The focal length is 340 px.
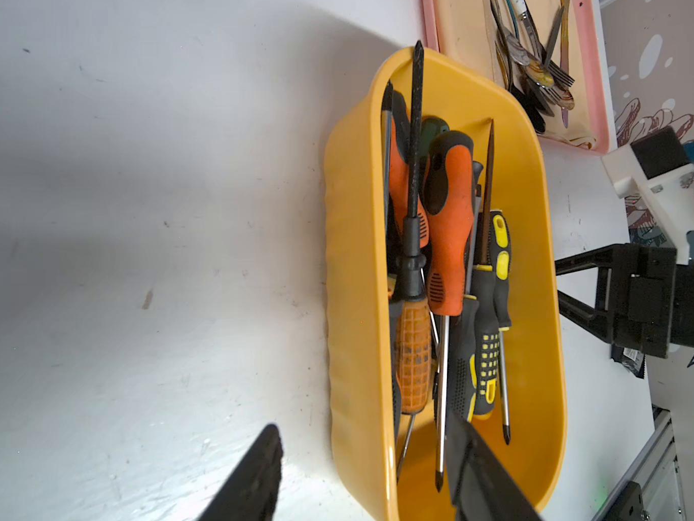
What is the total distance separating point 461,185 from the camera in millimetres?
187

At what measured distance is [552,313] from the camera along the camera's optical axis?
23.0 centimetres

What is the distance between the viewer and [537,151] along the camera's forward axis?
23.3cm

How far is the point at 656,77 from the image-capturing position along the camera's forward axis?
0.552 metres

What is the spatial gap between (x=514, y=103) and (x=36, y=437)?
0.290 m

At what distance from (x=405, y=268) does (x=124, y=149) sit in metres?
0.139

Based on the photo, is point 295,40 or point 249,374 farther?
point 295,40

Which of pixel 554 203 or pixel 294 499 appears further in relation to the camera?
pixel 554 203

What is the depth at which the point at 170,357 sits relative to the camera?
0.512ft

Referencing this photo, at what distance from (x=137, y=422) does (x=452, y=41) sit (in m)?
0.316

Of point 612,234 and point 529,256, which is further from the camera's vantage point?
point 612,234

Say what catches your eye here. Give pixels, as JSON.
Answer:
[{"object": "yellow storage box", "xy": [354, 260]}]

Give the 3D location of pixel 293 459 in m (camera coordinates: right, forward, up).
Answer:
(-0.028, 0.186, -0.097)

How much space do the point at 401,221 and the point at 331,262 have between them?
1.75 inches

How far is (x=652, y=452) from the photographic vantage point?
1.663 ft

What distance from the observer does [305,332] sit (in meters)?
0.195

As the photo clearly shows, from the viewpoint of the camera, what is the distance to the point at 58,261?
13.6 cm

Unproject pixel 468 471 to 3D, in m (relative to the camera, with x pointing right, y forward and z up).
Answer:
(0.028, 0.079, -0.045)
